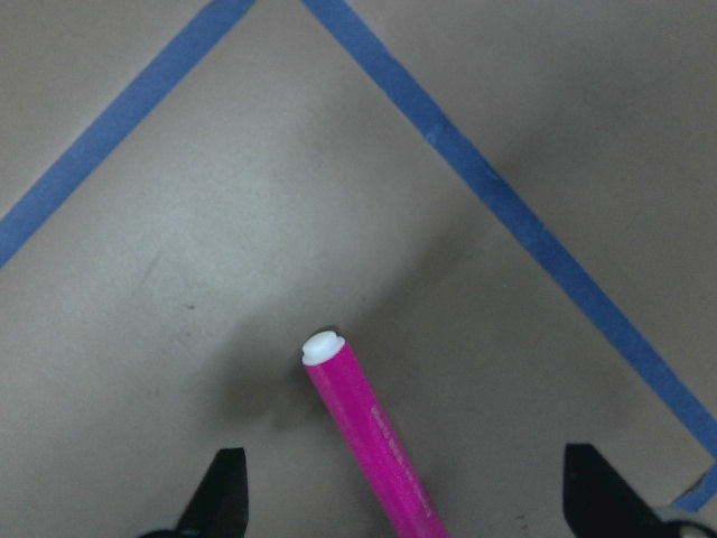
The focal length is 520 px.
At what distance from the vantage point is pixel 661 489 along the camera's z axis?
16.5 cm

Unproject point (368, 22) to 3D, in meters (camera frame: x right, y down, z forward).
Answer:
(0.002, -0.067, 0.140)

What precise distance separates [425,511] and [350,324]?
6.1 centimetres

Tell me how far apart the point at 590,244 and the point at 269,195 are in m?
0.09

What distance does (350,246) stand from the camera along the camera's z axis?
0.15 metres

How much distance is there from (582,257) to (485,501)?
0.268ft

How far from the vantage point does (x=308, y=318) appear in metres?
0.15

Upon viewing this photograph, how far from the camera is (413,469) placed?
16.1 cm

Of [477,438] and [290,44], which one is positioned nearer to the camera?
[290,44]

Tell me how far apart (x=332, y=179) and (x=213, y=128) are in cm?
3.5

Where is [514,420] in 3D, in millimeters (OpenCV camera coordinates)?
(47, 46, 160)

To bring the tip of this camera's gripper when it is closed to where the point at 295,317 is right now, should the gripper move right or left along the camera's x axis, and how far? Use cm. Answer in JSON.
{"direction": "left", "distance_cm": 3.2}

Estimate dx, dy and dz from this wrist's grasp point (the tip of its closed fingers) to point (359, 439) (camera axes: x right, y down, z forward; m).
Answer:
(-0.013, -0.009, -0.010)

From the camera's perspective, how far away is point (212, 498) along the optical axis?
0.12 meters

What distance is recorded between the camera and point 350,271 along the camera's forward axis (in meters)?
0.15

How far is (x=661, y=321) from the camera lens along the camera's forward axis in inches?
6.18

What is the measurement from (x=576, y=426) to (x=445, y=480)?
4.4cm

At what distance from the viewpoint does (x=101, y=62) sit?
0.455 feet

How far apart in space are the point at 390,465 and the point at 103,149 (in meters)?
0.12

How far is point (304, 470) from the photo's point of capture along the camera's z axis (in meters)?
0.16

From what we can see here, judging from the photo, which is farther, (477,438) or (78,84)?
(477,438)

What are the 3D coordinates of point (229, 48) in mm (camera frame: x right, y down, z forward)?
(-36, -60, 140)

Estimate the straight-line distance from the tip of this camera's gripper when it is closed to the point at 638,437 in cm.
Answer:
7.4

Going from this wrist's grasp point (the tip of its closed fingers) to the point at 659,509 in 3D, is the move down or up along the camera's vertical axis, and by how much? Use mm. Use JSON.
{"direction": "down", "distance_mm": 19}
